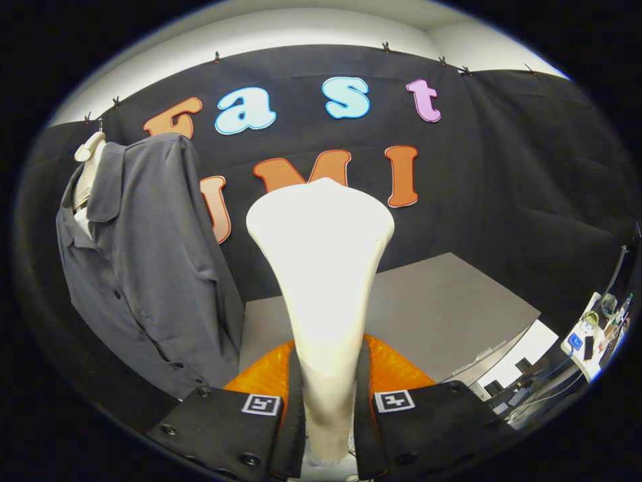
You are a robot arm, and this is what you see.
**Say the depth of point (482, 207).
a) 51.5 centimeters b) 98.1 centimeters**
b

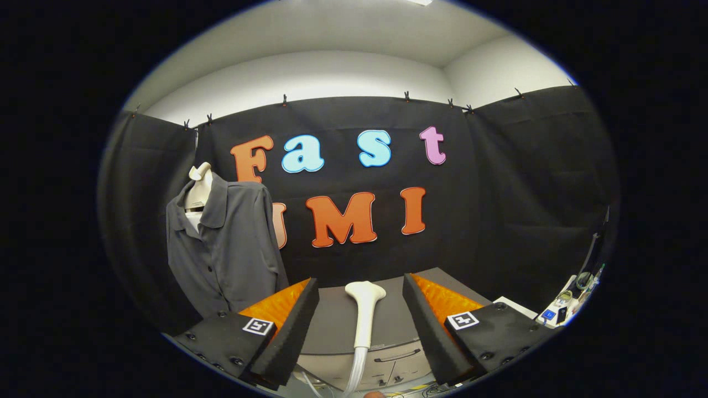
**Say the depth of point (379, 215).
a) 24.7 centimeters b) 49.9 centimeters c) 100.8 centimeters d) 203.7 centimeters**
c

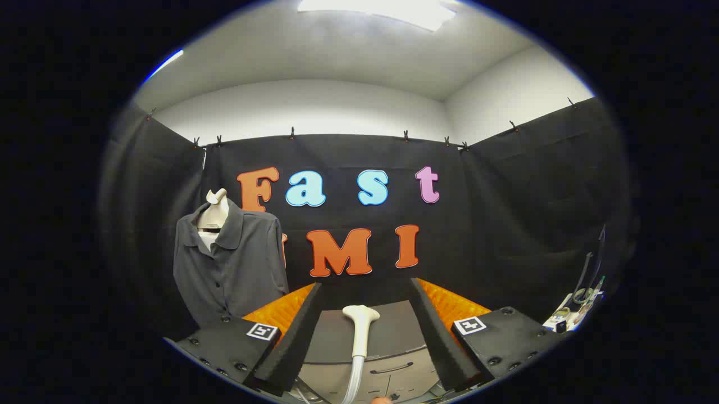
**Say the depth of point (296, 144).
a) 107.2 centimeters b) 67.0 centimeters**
a

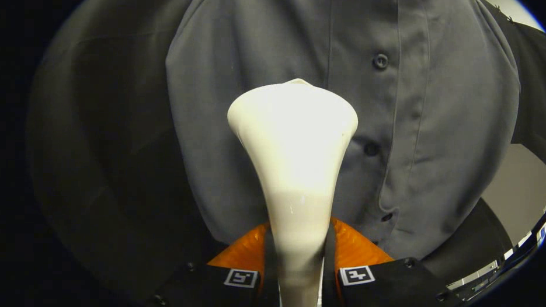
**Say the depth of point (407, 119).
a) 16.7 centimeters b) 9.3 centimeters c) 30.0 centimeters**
a

